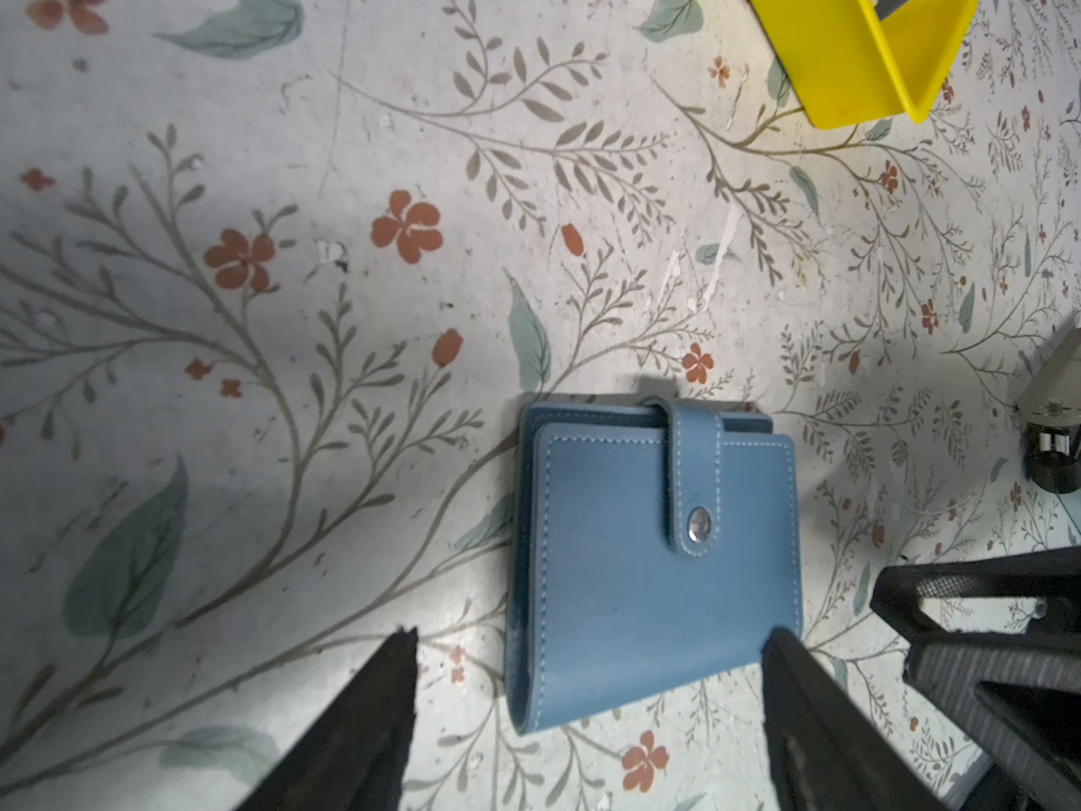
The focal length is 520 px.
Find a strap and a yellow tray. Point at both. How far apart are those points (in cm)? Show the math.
Strap: at (692, 452), depth ≈ 15.2 cm
Yellow tray: at (866, 67), depth ≈ 18.5 cm
Difference in the image plane ≈ 14.2 cm
Depth difference = 18.5 - 15.2 = 3.3 cm
Total distance = sqrt(difference in the image plane^2 + depth difference^2) = sqrt(14.2^2 + 3.3^2) = 14.6 cm
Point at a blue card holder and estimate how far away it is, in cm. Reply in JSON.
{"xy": [656, 561], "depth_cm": 14.5}
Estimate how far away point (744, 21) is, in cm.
19.8
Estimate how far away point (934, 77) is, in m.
0.201
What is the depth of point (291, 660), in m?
0.112
